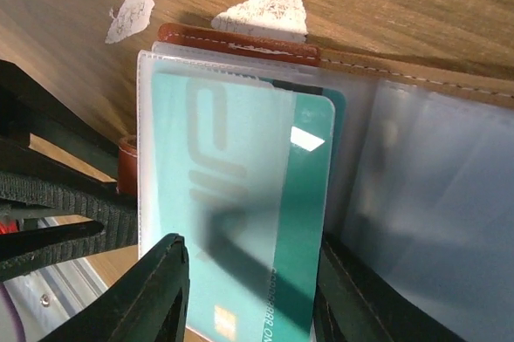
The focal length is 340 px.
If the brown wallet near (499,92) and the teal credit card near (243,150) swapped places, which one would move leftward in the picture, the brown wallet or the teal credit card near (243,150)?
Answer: the brown wallet
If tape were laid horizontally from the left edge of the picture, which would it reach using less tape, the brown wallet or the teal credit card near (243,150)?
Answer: the teal credit card
